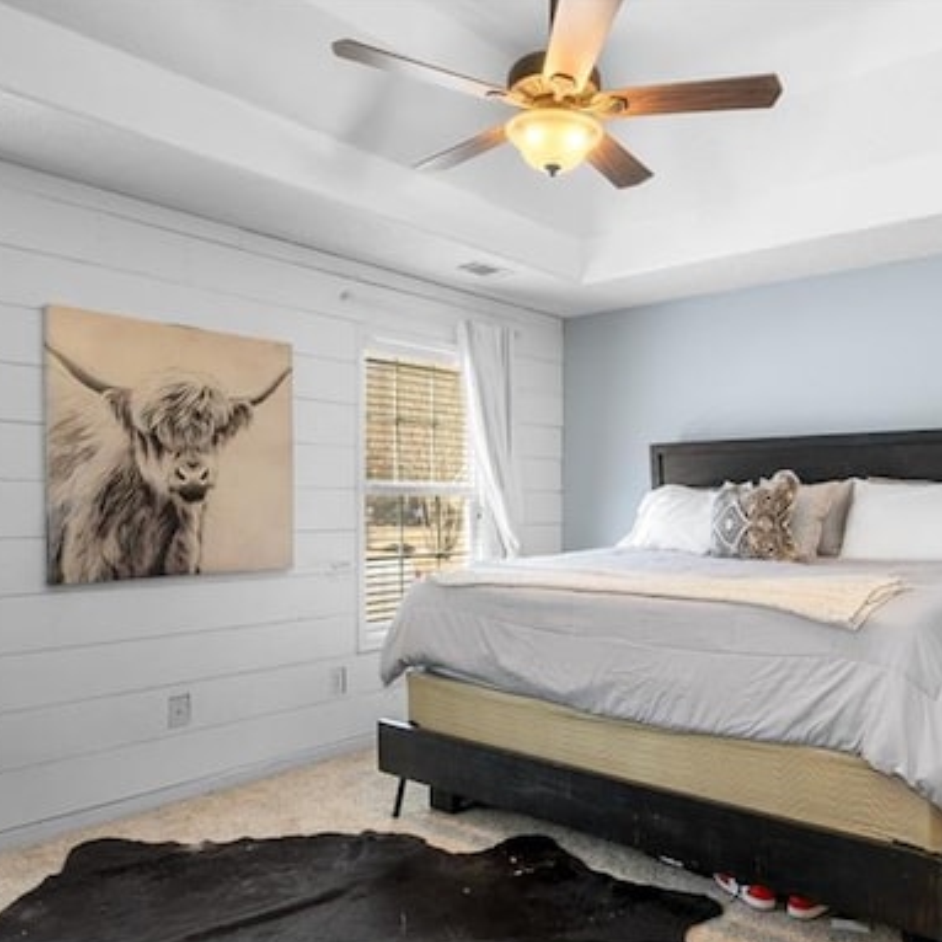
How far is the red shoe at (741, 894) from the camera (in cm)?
237.3
